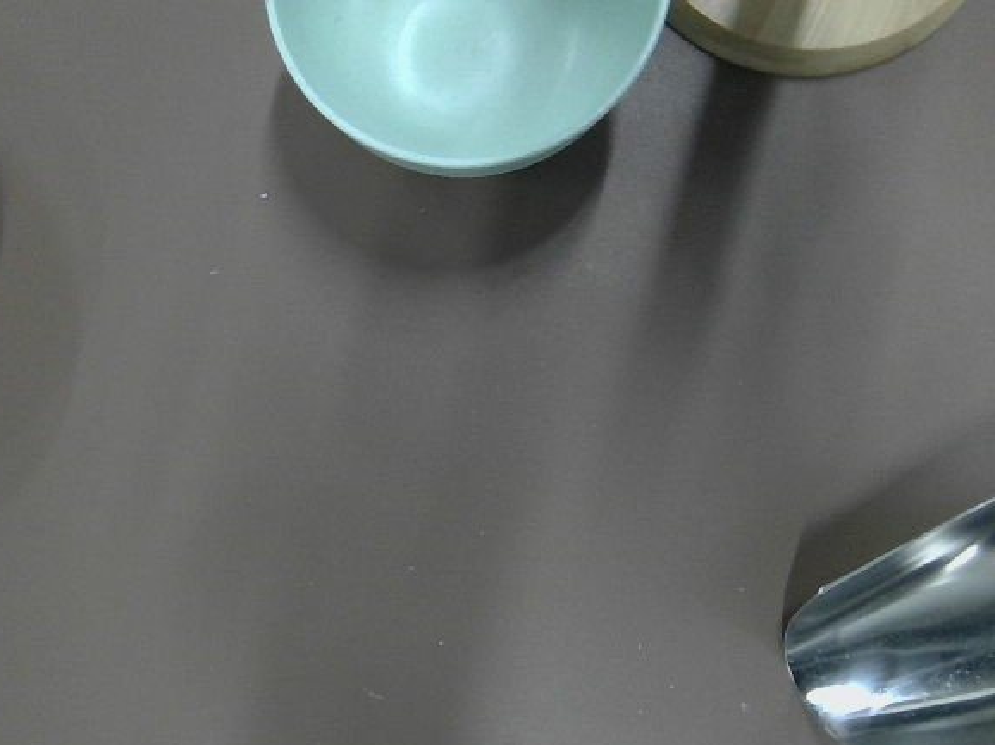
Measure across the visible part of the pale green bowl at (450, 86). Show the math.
Physical size: about 10.7 cm
Edge pixels: (302, 88), (627, 88)
Size in pixels = 627 - 302 = 325 px
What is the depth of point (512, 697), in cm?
30.4
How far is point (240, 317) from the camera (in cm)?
31.8
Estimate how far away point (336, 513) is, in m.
0.312
